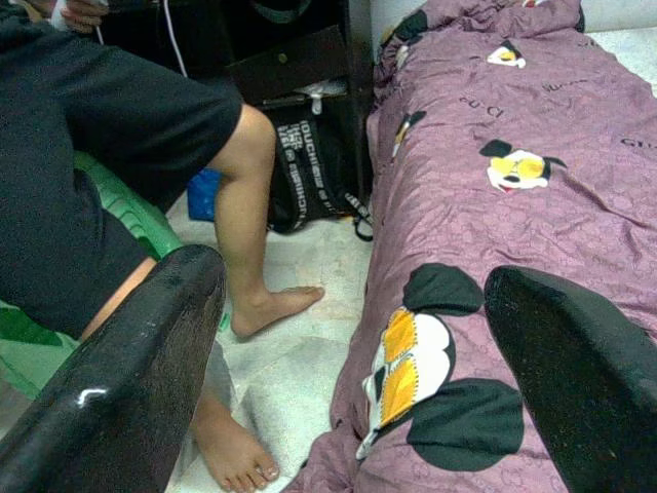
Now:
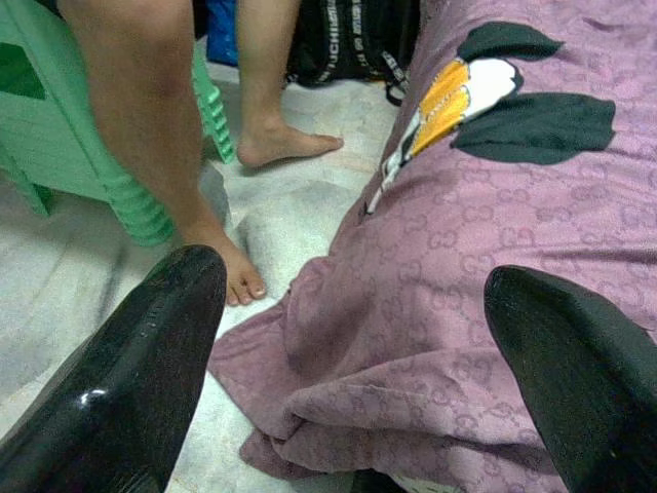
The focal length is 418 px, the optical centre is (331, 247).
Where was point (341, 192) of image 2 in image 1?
[331, 346]
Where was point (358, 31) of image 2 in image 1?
[321, 185]
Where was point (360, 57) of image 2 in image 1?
[326, 203]
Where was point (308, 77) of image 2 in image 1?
[283, 225]
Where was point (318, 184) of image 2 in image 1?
[309, 340]
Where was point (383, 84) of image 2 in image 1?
[351, 219]
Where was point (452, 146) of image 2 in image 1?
[408, 441]
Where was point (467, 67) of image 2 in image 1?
[413, 319]
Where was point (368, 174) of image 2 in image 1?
[351, 321]
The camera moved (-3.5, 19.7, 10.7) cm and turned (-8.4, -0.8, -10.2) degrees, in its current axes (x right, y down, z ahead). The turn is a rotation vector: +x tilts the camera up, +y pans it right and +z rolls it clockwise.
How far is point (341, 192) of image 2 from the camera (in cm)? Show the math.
In image 1: (331, 346)
Lens distortion: small
With the camera's turn undone = (331, 346) rotated by (8.4, 0.8, 10.2) degrees = (325, 282)
Disparity in y = 282 - 192 = 90 px
Pixels from centre = 282 - 247 = 35 px
Depth = (focal length * move down - pixels from centre * move ahead) / disparity = (418 * 19.7 - 35 * 10.7) / 90 = (8234.6 - 374.5) / 90 = 7860.1 / 90 = 87.3 cm
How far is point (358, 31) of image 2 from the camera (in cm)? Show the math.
In image 1: (321, 185)
Lens distortion: small
With the camera's turn undone = (321, 185) rotated by (8.4, 0.8, 10.2) degrees = (344, 121)
Disparity in y = 121 - 31 = 90 px
Pixels from centre = 121 - 247 = -126 px
Depth = (focal length * move down - pixels from centre * move ahead) / disparity = (418 * 19.7 - (-126) * 10.7) / 90 = (8234.6 - (-1348.2)) / 90 = 9582.8 / 90 = 106.5 cm
